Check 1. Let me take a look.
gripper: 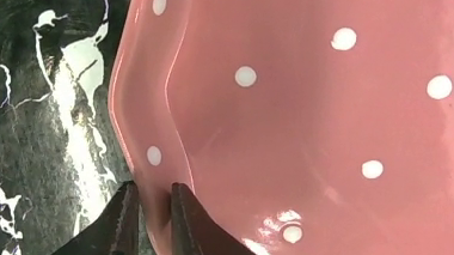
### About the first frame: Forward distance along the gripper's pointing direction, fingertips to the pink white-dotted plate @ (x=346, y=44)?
3.0 centimetres.

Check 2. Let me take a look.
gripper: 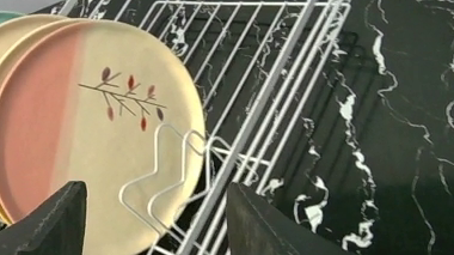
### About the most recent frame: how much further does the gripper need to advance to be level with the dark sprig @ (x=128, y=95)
21.5 centimetres.

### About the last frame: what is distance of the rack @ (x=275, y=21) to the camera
53.5 centimetres.

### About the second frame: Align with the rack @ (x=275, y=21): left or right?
Right.

